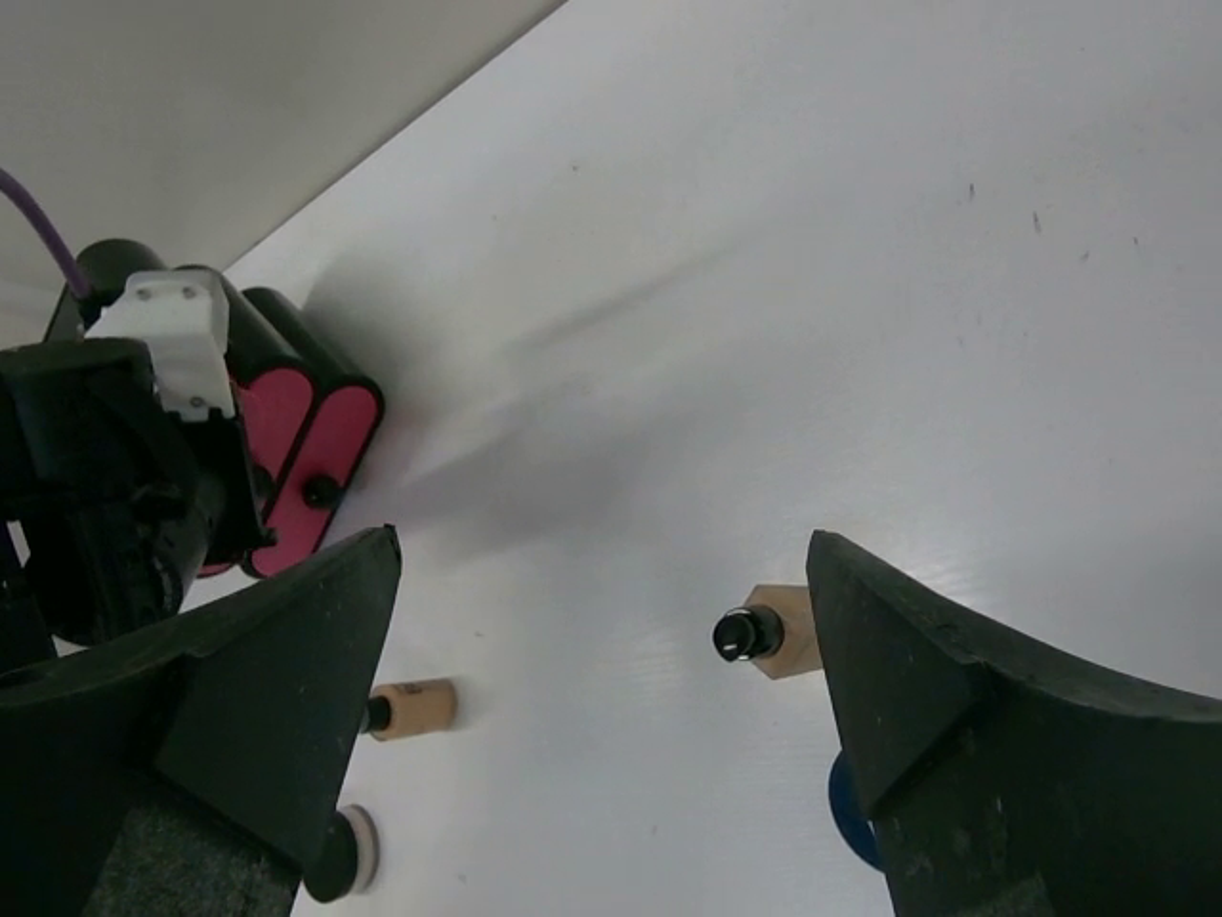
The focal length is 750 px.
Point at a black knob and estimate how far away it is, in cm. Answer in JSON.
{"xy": [749, 631], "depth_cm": 31.3}
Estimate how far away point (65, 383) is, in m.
0.27
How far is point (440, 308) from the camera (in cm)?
60.4
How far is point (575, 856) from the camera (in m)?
0.45
